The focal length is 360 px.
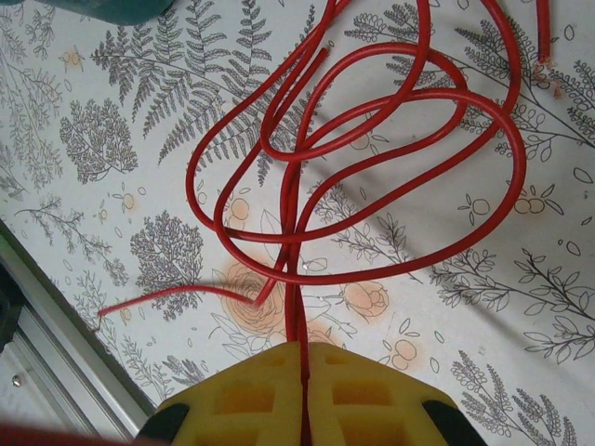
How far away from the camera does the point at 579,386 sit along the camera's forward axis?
0.121 metres

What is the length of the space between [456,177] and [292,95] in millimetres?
74

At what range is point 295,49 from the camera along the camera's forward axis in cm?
15.0

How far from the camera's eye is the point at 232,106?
172 mm

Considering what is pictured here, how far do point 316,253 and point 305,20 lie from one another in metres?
0.098

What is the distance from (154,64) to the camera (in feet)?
0.627

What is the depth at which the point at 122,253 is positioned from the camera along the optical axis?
222mm

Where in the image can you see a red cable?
[373,121]

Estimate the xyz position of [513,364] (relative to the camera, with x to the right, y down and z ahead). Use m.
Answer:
(0.077, 0.051, 0.129)

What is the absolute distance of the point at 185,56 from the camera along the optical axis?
0.594ft

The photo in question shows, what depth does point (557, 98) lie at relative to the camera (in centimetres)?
11.4

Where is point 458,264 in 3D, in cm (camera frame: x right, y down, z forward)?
(5.9, 1.5, 13.4)

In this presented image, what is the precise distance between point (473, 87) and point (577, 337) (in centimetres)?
9.1

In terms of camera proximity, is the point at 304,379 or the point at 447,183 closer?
the point at 304,379

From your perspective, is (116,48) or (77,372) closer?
(116,48)

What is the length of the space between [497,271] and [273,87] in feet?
0.384

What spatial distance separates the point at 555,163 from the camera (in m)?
0.117
